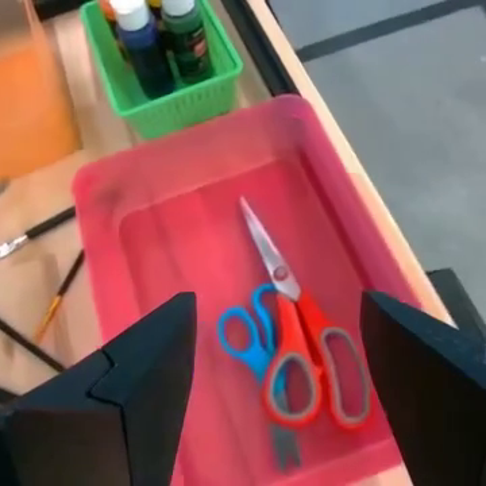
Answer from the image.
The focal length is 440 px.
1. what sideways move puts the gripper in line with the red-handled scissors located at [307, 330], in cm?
Estimate: 3.2 cm to the right.
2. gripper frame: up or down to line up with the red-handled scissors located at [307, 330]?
It's down.
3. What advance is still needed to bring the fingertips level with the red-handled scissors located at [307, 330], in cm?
Still 17.1 cm.
